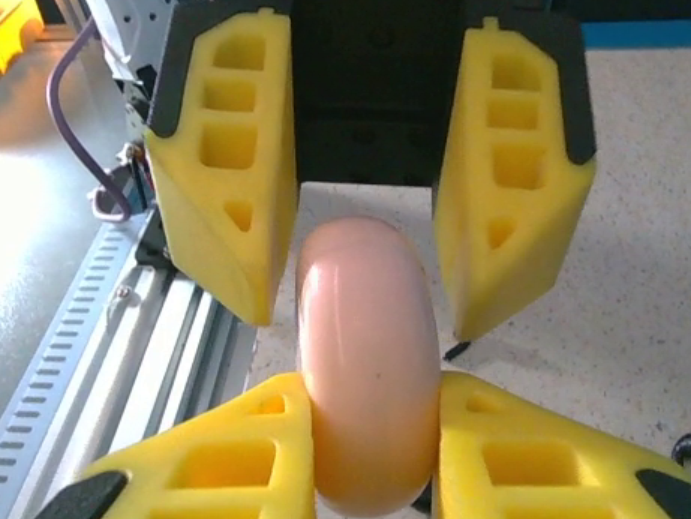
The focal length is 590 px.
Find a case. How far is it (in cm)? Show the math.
Location: (364, 335)
Endpoints: (348, 218), (391, 512)
Span in pixels = √((391 − 348)² + (512 − 218)²) = 297 px
Real span ≈ 4.4 cm
Distance = focal length × real span ÷ span in pixels = 590 × 4.4 ÷ 297 = 8.7 cm
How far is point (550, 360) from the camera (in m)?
0.414
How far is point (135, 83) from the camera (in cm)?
44.4
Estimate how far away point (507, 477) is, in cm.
6.1
